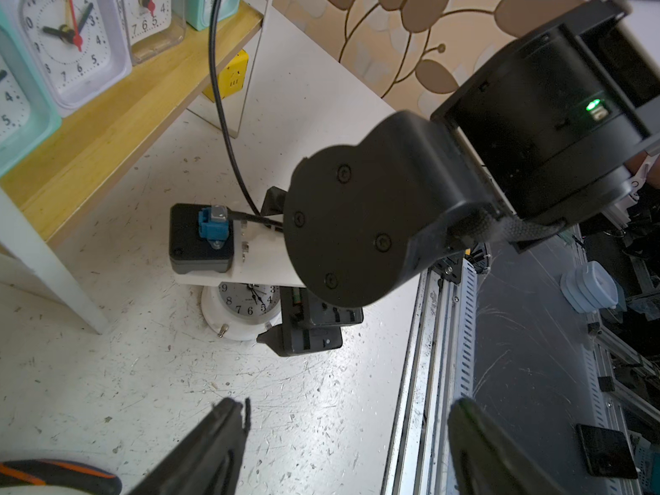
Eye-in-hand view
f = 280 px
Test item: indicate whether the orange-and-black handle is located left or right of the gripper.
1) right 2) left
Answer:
2
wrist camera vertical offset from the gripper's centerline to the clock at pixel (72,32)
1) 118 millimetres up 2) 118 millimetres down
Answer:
1
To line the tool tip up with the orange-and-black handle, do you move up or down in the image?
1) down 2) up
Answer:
1
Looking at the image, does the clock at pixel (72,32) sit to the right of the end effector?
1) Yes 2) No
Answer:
2
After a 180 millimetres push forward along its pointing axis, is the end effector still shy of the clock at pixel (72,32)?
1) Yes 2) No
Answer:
2
